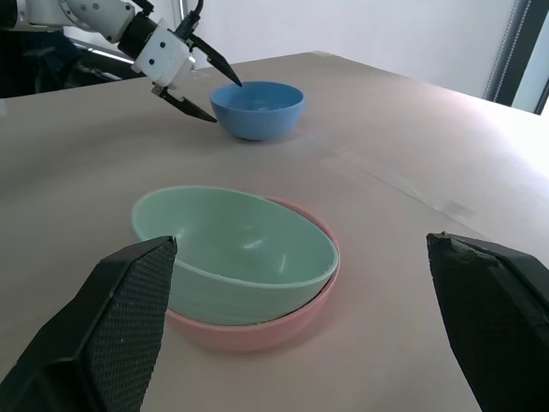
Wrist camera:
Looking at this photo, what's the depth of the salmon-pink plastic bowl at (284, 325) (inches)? About 8.8 inches from the camera.
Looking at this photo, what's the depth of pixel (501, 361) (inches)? About 2.7 inches from the camera.
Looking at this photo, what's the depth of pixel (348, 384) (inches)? About 8.5 inches from the camera.
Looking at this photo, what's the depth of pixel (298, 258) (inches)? About 10.9 inches from the camera.
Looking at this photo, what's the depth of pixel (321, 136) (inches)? About 20.4 inches from the camera.
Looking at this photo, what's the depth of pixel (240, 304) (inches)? About 8.0 inches from the camera.
